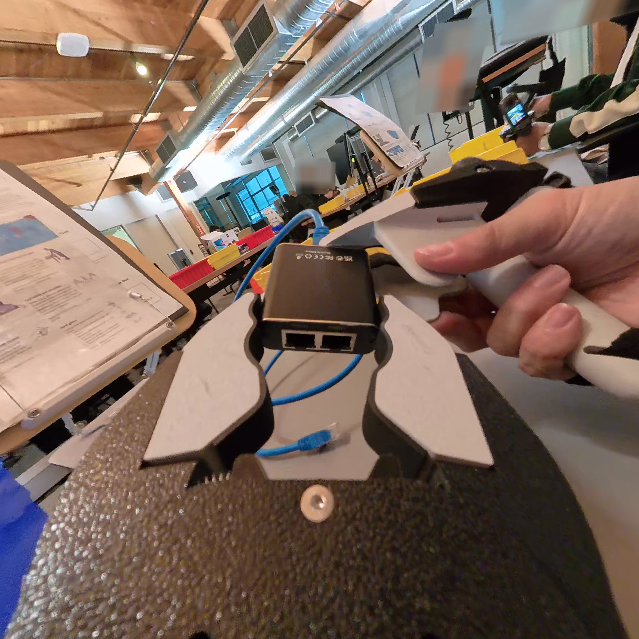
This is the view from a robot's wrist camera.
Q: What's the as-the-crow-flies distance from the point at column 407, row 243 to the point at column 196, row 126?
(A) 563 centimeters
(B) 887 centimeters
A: A
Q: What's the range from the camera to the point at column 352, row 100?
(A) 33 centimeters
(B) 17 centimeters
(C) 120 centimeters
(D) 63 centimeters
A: C
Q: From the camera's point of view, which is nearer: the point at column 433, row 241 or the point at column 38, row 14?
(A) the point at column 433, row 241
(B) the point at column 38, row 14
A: A
